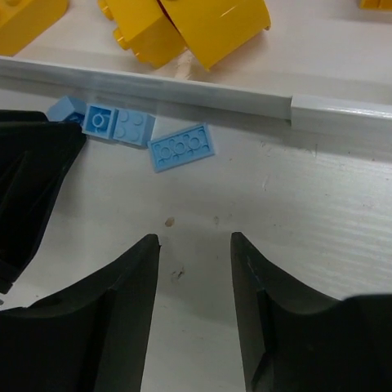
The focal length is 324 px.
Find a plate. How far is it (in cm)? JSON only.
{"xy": [181, 147], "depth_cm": 16.0}
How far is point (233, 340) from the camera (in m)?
0.158
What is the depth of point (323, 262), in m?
0.146
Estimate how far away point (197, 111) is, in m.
0.159
